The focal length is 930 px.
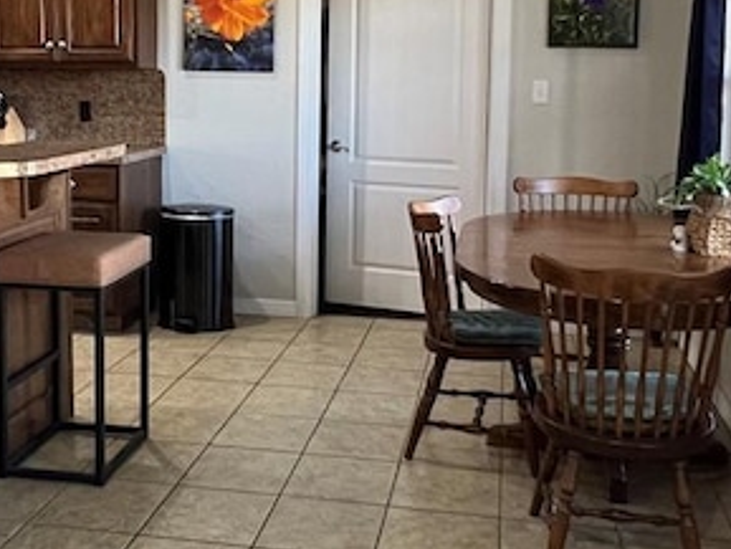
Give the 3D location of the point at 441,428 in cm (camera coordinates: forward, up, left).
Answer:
(351, -55, -27)

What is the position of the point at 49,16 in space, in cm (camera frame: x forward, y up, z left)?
(456, 131, 161)

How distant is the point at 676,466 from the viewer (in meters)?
2.53

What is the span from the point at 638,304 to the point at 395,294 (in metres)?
2.81

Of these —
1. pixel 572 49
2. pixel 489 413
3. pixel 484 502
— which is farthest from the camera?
pixel 572 49

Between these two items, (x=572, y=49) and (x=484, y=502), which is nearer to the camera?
(x=484, y=502)

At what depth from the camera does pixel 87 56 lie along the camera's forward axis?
4584 mm

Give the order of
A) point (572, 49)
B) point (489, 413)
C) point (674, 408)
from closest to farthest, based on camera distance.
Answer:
1. point (674, 408)
2. point (489, 413)
3. point (572, 49)

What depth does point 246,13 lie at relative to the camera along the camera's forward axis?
474 cm

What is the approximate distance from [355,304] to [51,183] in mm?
2213

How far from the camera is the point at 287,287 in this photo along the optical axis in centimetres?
507

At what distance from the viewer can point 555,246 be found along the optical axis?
306 cm

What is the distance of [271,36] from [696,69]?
216cm

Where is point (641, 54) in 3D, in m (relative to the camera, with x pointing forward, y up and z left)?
(4.49, 1.08, -1.34)

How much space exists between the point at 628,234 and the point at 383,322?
1972mm

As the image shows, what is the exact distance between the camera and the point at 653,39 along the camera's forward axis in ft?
14.6

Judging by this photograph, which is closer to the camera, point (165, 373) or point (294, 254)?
point (165, 373)

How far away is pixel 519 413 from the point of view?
3.54 metres

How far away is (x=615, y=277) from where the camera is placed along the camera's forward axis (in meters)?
2.30

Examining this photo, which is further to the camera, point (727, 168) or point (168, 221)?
point (168, 221)

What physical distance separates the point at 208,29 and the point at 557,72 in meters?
1.82

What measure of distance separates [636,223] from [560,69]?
134 centimetres

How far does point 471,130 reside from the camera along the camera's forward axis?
479cm
